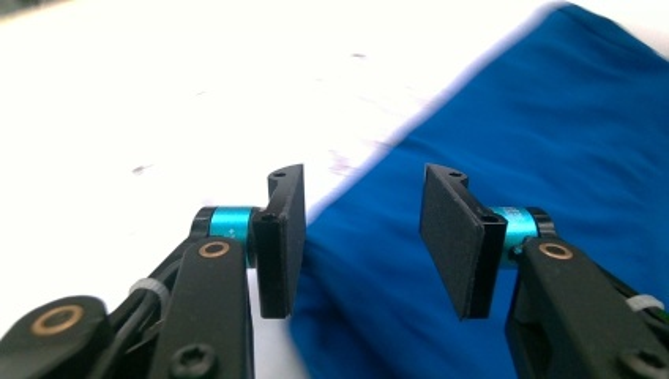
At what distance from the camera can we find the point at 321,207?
0.591 feet

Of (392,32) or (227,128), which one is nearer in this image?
(227,128)

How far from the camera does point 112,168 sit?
0.196 m

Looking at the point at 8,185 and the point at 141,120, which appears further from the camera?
the point at 141,120

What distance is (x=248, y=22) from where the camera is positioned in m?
0.308

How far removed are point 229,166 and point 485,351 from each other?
0.156 meters

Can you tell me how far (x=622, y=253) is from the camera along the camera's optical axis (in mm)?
167

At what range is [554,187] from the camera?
0.192 metres

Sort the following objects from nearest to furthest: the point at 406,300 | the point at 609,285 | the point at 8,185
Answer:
1. the point at 609,285
2. the point at 406,300
3. the point at 8,185

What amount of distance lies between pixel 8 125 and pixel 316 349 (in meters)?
0.240

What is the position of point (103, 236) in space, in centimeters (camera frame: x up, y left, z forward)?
(-2.3, 11.4, 16.8)

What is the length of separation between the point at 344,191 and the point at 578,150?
14.7 cm

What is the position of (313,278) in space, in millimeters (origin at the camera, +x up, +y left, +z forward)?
(-40, 10, 154)

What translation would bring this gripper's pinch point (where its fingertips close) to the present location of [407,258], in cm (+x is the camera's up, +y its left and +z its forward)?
(-3.0, -2.4, 4.9)

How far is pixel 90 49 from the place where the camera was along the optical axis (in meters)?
0.276

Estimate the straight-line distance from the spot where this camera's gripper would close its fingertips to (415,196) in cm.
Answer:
8.2

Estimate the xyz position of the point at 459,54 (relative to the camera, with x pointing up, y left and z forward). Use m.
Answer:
(0.111, -0.103, 0.280)

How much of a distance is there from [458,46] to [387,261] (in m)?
0.216

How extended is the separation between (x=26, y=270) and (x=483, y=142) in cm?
25.0

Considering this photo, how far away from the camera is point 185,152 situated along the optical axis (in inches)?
8.07

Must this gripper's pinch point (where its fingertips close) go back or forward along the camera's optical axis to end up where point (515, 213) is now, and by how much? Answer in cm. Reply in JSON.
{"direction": "back", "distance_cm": 2.9}

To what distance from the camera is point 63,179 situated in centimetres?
19.0

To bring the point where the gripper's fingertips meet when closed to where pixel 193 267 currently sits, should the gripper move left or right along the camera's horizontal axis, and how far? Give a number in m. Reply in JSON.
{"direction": "left", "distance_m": 0.037}

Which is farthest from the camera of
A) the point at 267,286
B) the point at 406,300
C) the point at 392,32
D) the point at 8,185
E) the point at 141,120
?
the point at 392,32

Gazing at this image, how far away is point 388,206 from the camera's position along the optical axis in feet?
0.594

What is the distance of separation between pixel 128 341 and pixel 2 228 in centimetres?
17.1
